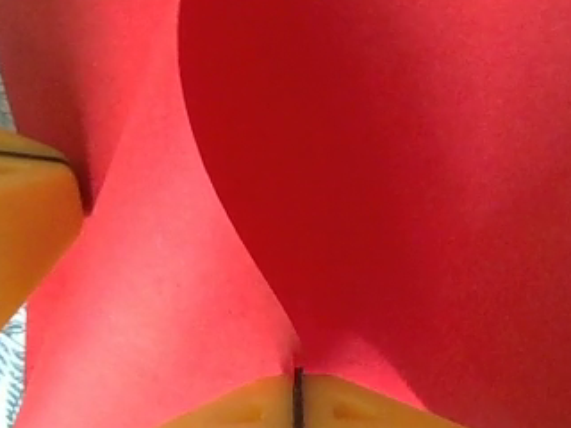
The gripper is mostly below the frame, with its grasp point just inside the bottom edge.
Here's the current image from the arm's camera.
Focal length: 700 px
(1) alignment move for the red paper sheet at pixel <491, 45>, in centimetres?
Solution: 2.2 to the right, 4.8 up
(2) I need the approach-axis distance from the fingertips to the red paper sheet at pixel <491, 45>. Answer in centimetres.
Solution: 0.8
